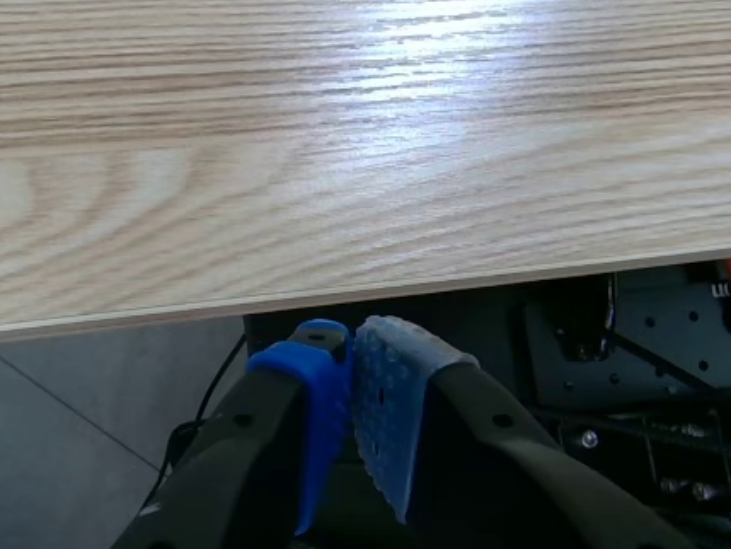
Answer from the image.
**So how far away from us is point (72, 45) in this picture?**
0.141 m

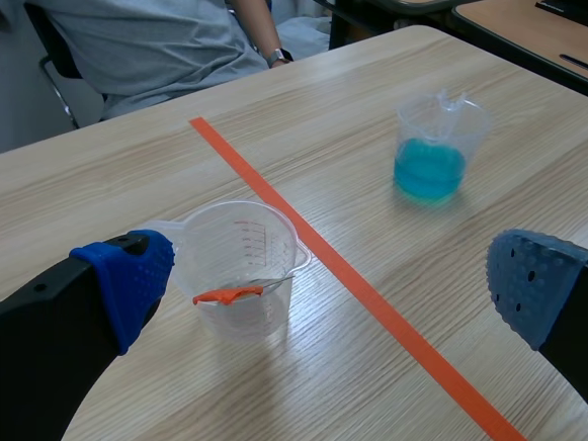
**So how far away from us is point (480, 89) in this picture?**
0.617 m

